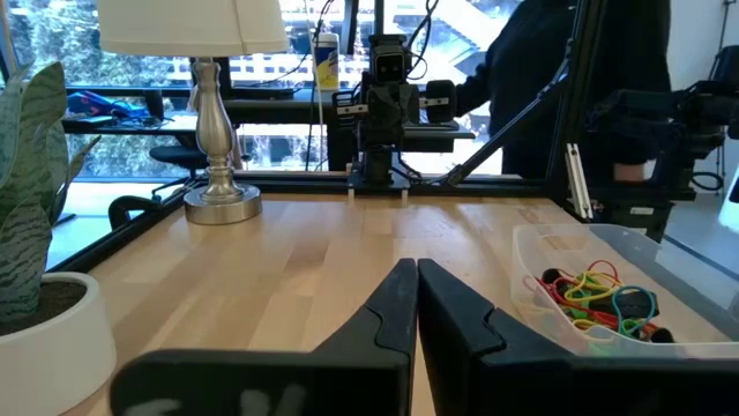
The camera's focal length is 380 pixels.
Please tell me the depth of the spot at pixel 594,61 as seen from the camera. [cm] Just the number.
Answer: 66.3
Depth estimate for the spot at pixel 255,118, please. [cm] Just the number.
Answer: 107.4
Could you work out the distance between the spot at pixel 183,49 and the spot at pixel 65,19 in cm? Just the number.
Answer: 334.4
